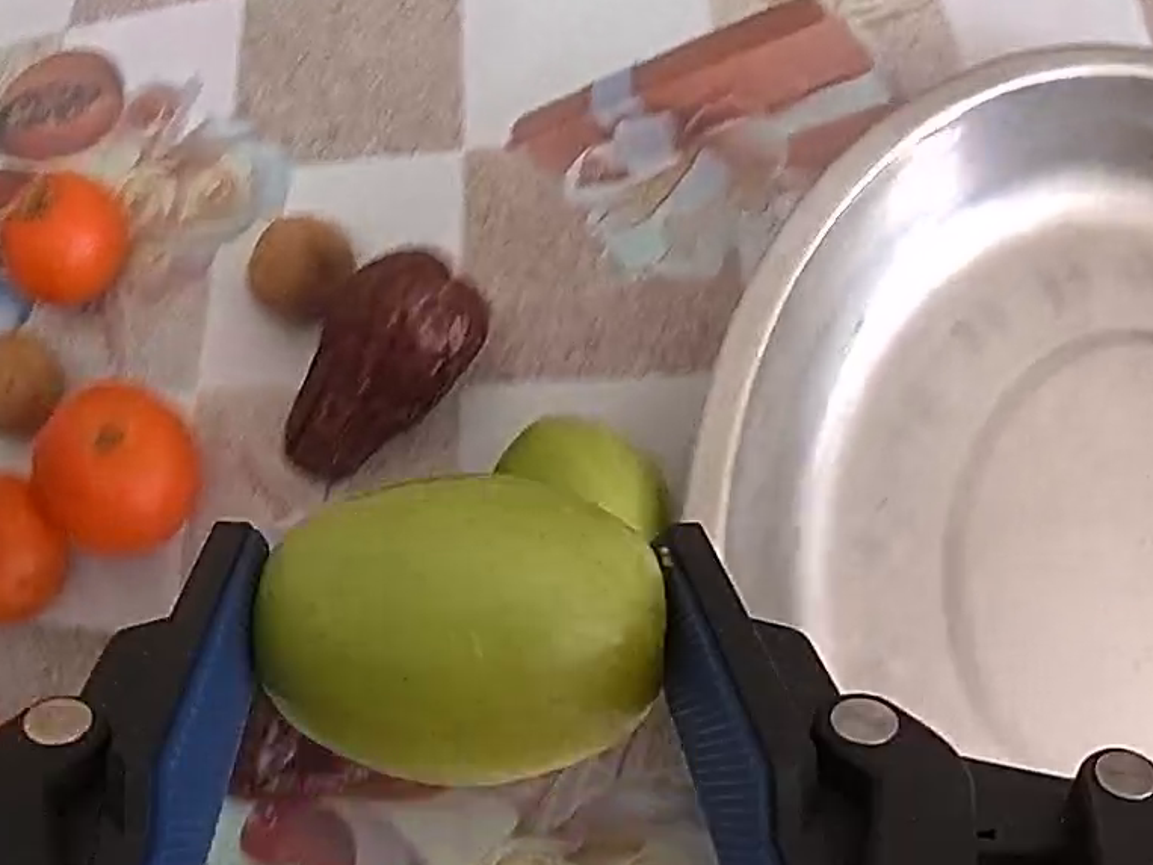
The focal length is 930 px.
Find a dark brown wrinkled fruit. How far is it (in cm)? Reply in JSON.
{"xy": [398, 336], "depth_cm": 18.7}
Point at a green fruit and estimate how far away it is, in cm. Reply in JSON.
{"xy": [457, 629], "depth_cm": 9.7}
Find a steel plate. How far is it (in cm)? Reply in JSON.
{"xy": [1103, 425], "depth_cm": 17.5}
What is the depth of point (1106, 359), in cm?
18.0
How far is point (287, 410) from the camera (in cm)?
21.8
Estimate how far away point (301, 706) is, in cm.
10.3
